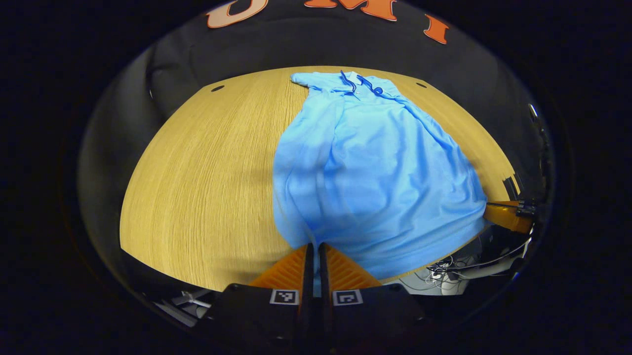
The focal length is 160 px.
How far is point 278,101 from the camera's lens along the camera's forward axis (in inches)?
12.01

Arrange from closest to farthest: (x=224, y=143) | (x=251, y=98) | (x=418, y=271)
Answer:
(x=418, y=271)
(x=224, y=143)
(x=251, y=98)

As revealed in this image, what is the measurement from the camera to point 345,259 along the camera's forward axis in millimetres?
112

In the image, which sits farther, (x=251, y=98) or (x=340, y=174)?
(x=251, y=98)

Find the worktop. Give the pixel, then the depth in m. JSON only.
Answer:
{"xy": [198, 177], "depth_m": 0.193}

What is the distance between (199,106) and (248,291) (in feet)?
1.77

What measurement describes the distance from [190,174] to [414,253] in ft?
1.09

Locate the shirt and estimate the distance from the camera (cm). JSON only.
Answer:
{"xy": [365, 168], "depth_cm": 18.9}

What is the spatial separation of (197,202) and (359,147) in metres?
0.24

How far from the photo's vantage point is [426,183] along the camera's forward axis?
172 millimetres

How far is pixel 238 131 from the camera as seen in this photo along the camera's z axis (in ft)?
0.81

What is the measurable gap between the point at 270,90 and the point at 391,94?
32.3 centimetres

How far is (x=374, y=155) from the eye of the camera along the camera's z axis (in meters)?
0.20

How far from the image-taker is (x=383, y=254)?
13.3 centimetres

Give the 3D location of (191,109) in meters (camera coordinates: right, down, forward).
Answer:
(-0.399, -0.255, 0.337)

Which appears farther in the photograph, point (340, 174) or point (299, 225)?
point (340, 174)

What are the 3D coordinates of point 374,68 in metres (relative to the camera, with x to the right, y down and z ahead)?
(0.282, -0.607, 0.534)

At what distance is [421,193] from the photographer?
16.5 centimetres

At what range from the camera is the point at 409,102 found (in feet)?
0.98
